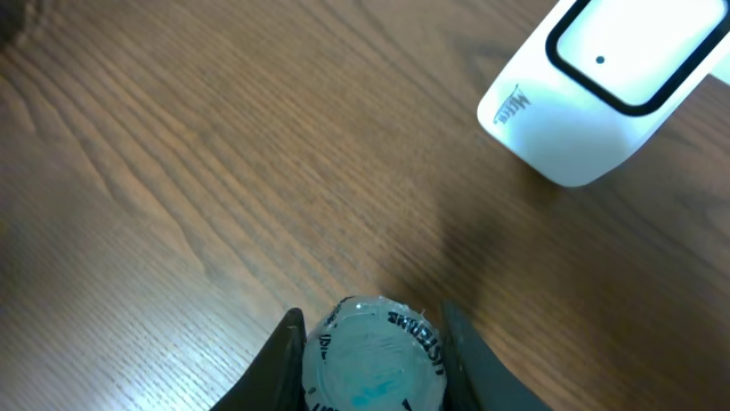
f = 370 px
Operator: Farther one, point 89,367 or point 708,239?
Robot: point 708,239
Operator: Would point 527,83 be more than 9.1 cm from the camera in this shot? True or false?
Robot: true
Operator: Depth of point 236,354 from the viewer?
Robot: 22.8 cm
